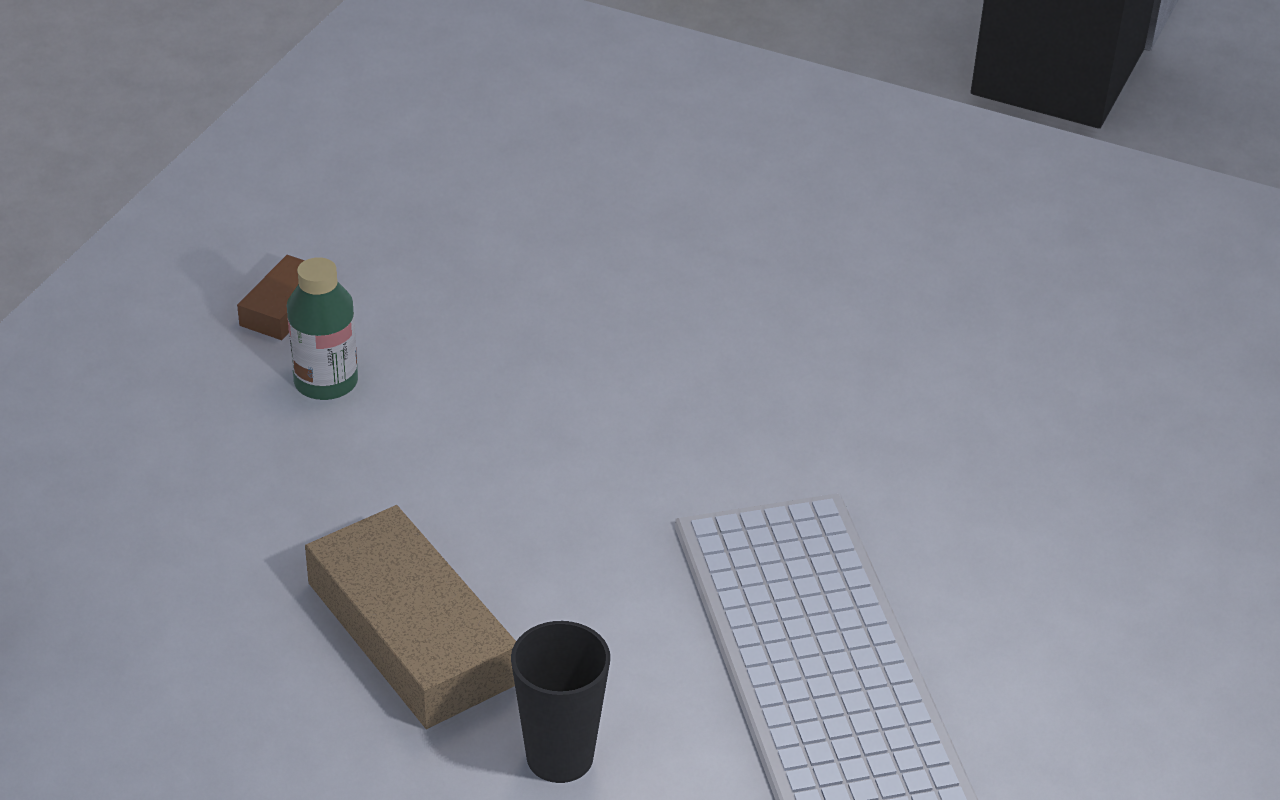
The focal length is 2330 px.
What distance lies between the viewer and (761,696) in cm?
161.8

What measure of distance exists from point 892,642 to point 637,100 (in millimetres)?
722

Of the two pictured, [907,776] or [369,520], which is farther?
[369,520]

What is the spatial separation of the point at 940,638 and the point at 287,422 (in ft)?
1.778

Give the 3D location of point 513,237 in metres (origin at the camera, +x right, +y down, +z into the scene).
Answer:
(-0.110, -0.141, 2.030)

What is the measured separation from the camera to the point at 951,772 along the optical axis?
5.158ft

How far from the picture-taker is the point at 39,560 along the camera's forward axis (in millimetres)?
1721

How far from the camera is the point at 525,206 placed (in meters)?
2.064

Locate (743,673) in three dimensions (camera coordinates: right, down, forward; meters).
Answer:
(0.073, 0.192, 1.638)

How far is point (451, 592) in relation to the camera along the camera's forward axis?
1.651m

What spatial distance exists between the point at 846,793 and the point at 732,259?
0.601 m

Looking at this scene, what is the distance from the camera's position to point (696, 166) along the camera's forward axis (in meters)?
2.117

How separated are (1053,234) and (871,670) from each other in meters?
0.571

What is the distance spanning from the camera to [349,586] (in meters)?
1.653

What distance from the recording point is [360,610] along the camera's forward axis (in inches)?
64.40

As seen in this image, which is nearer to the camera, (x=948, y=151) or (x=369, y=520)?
(x=369, y=520)

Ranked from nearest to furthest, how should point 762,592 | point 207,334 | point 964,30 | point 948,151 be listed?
point 762,592 < point 207,334 < point 948,151 < point 964,30
